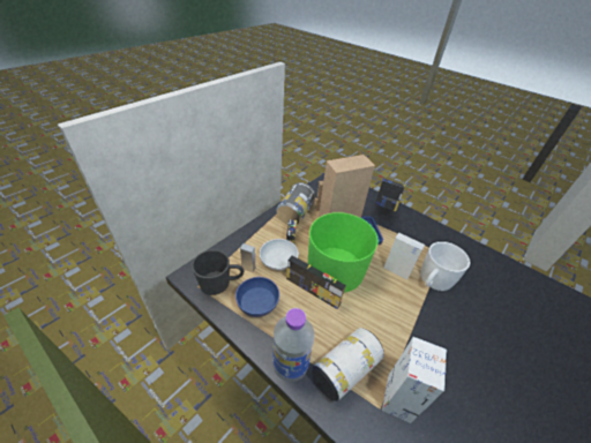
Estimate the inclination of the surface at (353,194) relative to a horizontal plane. roughly 90°
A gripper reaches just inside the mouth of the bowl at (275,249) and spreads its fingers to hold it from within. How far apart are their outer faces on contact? roughly 0.088 metres
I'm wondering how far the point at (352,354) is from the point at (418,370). roughly 0.123 metres
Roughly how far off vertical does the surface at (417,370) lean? roughly 90°
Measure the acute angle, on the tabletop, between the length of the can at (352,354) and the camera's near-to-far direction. roughly 48°
